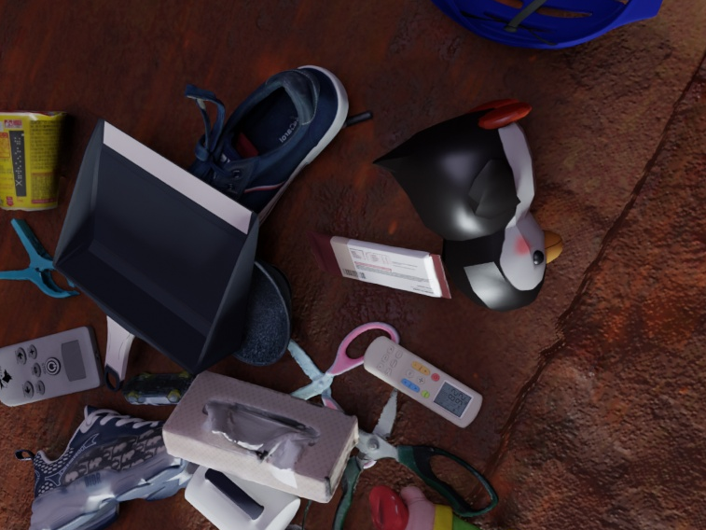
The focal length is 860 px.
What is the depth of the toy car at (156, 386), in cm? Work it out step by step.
Edge pixels: (121, 389), (188, 388)
Real span across the line of sight ≈ 7.6 cm
Span in pixels = sqrt((188 - 121)^2 + (389 - 388)^2) = 67 px
Depth = focal length * real span / span in pixels = 860 * 7.6 / 67 = 97.6 cm
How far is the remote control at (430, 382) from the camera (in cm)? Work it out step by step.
Edge pixels: (367, 347), (477, 415)
Real span across the line of sight ≈ 13.0 cm
Span in pixels = sqrt((477 - 367)^2 + (415 - 347)^2) = 129 px
Depth = focal length * real span / span in pixels = 860 * 13.0 / 129 = 86.7 cm
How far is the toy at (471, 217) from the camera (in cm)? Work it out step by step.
Edge pixels: (425, 128), (535, 299)
Real span across the line of sight ≈ 18.8 cm
Span in pixels = sqrt((535 - 425)^2 + (299 - 128)^2) = 203 px
Depth = focal length * real span / span in pixels = 860 * 18.8 / 203 = 79.6 cm
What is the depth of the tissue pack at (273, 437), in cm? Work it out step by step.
Edge pixels: (174, 409), (346, 462)
Real span across the line of sight ≈ 18.0 cm
Span in pixels = sqrt((346 - 174)^2 + (462 - 409)^2) = 180 px
Depth = focal length * real span / span in pixels = 860 * 18.0 / 180 = 86.0 cm
